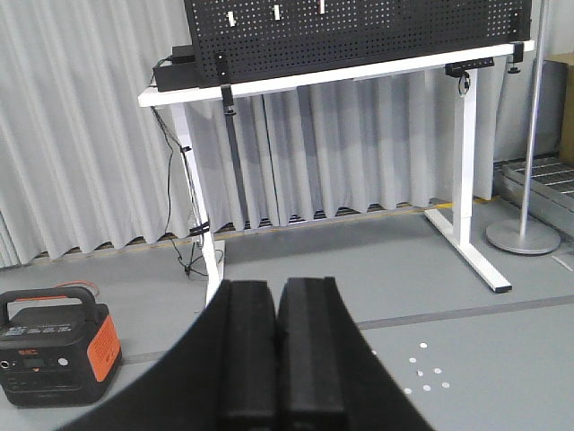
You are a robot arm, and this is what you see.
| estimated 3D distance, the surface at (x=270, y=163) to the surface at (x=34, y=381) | 1.3 m. |
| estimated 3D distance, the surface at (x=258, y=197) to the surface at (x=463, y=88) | 1.0 m. |
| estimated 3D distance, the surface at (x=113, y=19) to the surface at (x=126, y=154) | 0.6 m. |
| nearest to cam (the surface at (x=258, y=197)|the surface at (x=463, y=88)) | The surface at (x=463, y=88). |
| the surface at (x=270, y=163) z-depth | 2.1 m. |
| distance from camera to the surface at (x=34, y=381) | 1.3 m. |
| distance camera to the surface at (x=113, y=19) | 1.9 m. |
